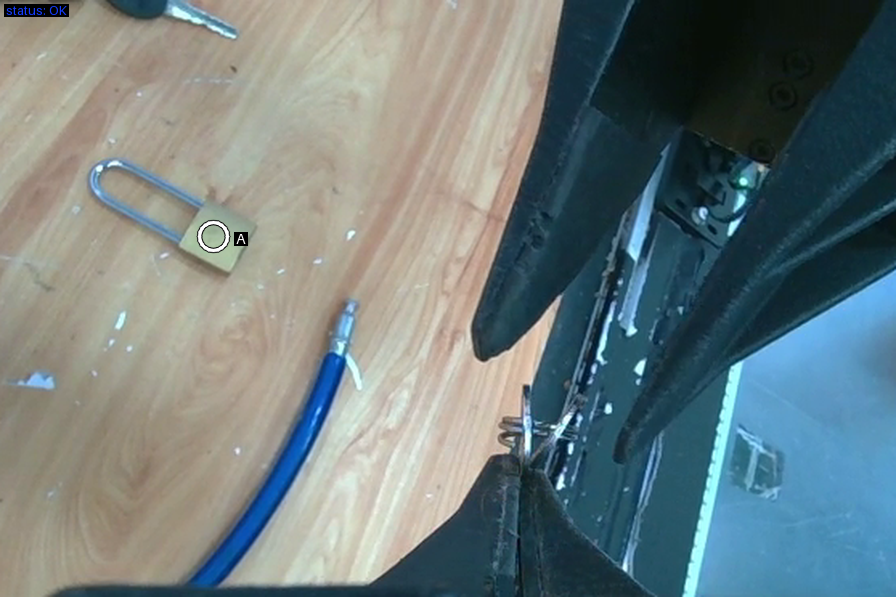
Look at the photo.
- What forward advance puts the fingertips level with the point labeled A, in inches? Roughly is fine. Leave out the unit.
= 7
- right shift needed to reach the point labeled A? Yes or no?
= no
